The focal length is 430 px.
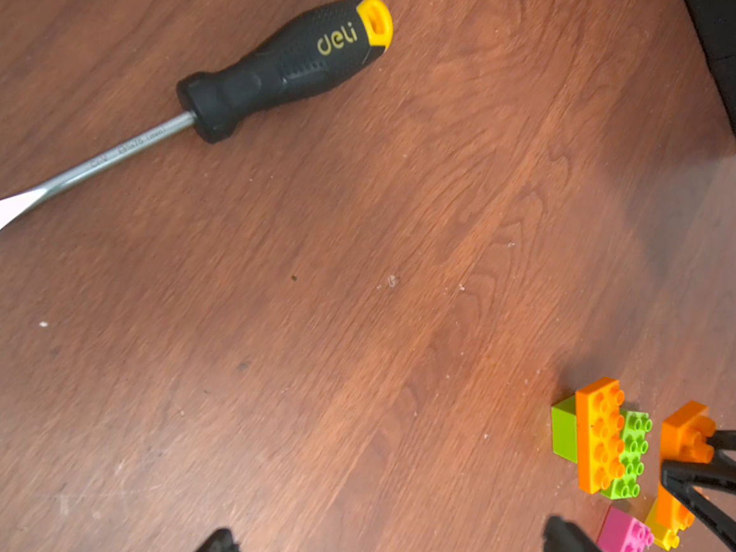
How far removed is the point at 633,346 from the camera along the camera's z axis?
1.040ft

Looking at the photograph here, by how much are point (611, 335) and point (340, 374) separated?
0.217 metres

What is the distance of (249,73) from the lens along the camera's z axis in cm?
15.9

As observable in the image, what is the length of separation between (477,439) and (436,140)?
16.2cm

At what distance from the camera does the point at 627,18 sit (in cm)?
29.3

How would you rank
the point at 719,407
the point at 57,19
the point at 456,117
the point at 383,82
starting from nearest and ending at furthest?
the point at 57,19 → the point at 383,82 → the point at 456,117 → the point at 719,407

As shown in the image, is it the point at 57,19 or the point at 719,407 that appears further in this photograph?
the point at 719,407

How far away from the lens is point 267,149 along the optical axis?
0.184 m

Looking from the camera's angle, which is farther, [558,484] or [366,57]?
[558,484]

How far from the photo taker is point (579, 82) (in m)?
0.274

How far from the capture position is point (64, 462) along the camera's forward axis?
15.9cm

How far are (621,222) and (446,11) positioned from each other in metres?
0.189

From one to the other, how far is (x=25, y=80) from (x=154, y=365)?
97mm

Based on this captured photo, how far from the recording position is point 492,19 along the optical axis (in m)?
0.237

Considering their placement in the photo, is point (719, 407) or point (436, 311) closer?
point (436, 311)

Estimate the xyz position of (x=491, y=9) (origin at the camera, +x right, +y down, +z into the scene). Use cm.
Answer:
(6.9, -13.7, 23.6)

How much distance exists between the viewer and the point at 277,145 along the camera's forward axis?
18.6cm

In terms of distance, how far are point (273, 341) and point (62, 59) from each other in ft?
0.385

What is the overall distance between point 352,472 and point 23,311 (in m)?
0.147

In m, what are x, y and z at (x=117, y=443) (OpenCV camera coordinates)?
(-0.093, 0.059, 0.166)

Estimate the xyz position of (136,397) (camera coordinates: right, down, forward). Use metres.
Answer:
(-0.086, 0.043, 0.168)

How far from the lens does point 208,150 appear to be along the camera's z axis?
17.4cm

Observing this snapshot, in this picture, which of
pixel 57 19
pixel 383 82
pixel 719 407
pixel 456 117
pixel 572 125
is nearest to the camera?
pixel 57 19
